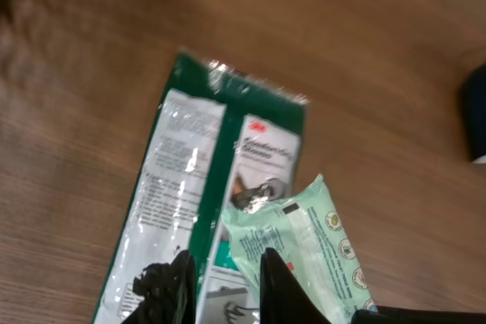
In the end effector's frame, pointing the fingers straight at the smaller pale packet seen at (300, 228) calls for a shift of 4.4 centimetres right and 4.5 centimetres down.
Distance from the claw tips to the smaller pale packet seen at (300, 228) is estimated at 9.8 centimetres.
